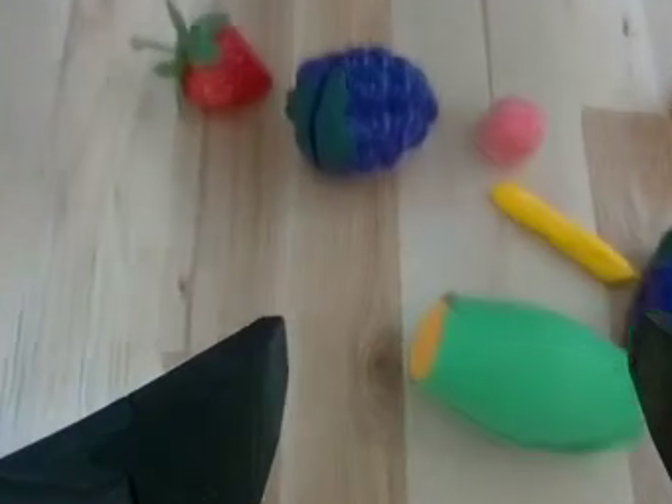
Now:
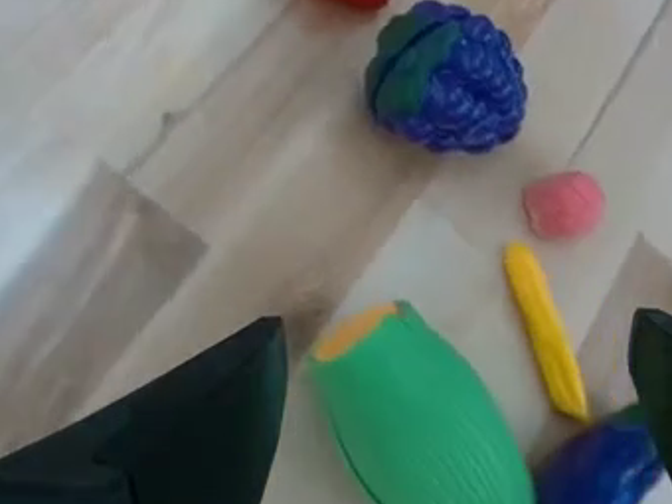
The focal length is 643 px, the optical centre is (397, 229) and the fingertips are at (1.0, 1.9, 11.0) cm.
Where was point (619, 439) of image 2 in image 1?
[671, 275]
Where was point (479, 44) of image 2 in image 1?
[364, 71]
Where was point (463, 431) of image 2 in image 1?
[554, 354]
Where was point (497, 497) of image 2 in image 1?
[602, 382]
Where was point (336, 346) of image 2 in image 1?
[423, 361]
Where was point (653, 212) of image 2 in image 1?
[579, 83]
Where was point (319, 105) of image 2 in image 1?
[281, 194]
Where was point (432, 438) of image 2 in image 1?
[536, 375]
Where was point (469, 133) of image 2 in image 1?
[404, 137]
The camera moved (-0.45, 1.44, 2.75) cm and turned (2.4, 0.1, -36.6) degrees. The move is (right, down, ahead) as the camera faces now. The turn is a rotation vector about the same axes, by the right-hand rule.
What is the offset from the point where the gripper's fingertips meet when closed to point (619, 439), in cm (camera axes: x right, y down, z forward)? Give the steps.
In image 1: (671, 275)
Lens distortion: small
Corrected for the turn = (671, 275) rotated by (-2.4, -0.1, 36.6) degrees = (582, 456)
Parallax in x = 582 − 619 = -37 px
Pixels from centre = 582 − 397 = 185 px
Depth = (focal length × move right − pixels from centre × move ahead) ÷ parallax = (643 × (-0.45) − 185 × 2.75) ÷ (-37) = (-289.35 − 508.75) ÷ (-37) = -798.1 ÷ (-37) = 21.6 cm
Right of the camera = (x − centre x) × depth ÷ focal length = (619 − 397) × 21.6 ÷ 643 = 7.5 cm
Down from the camera = (y − centre y) × depth ÷ focal length = (439 − 229) × 21.6 ÷ 643 = 7.1 cm
Offset = (right, down, depth) − fingertips = (7.5, 7.1, 21.6) − (1.0, 1.9, 11.0) = (6.5, 5.2, 10.6) cm
Between the fingers? no
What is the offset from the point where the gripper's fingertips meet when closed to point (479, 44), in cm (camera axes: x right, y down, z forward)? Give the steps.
In image 1: (364, 71)
Lens distortion: small
Corrected for the turn = (364, 71) rotated by (-2.4, -0.1, 36.6) degrees = (455, 109)
Parallax in y = 109 − 44 = 65 px
Pixels from centre = 109 − 229 = -120 px
Depth = (focal length × move down − pixels from centre × move ahead) ÷ parallax = (643 × 1.44 − (-120) × 2.75) ÷ 65 = (925.92 − (-330)) ÷ 65 = 1255.92 ÷ 65 = 19.3 cm
Right of the camera = (x − centre x) × depth ÷ focal length = (479 − 397) × 19.3 ÷ 643 = 2.5 cm
Down from the camera = (y − centre y) × depth ÷ focal length = (44 − 229) × 19.3 ÷ 643 = -5.6 cm
Offset = (right, down, depth) − fingertips = (2.5, -5.6, 19.3) − (1.0, 1.9, 11.0) = (1.5, -7.5, 8.3) cm
Between the fingers? no
